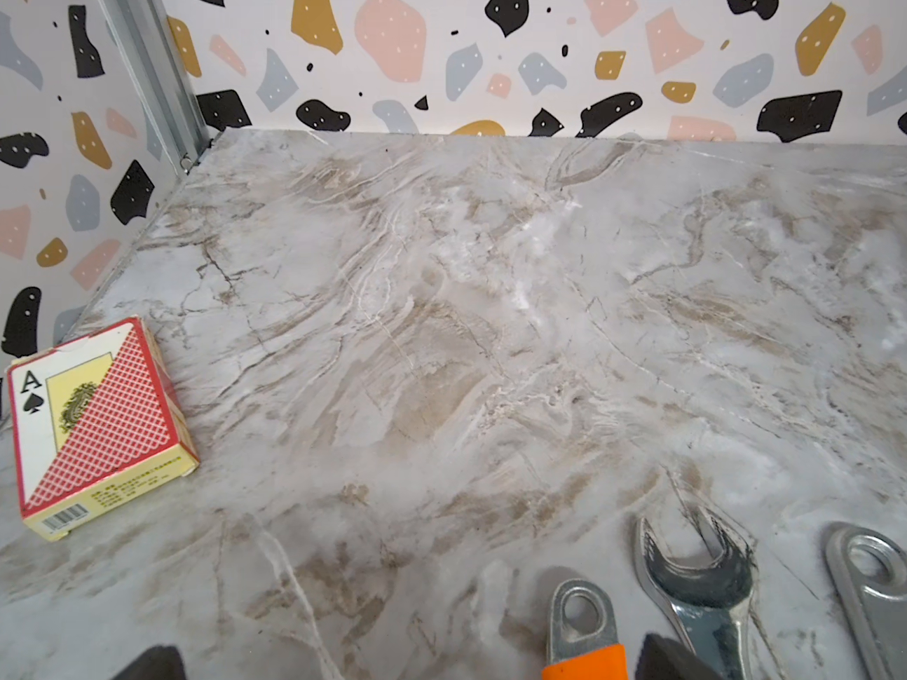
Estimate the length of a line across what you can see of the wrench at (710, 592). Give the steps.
Actual span ≈ 3.9 cm
Opposite edges: (672, 622), (753, 561)
Span in pixels = √((753 - 672)² + (622 - 561)²) = 101 px
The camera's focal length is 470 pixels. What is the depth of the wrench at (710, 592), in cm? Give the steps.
Depth = focal length × actual span / span in pixels = 470 × 3.9 / 101 = 18.1 cm
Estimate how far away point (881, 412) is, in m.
0.220
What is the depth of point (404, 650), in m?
0.170
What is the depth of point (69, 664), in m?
0.171
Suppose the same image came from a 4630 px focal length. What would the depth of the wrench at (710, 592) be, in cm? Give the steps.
Depth = focal length × actual span / span in pixels = 4630 × 3.9 / 101 = 178.8 cm
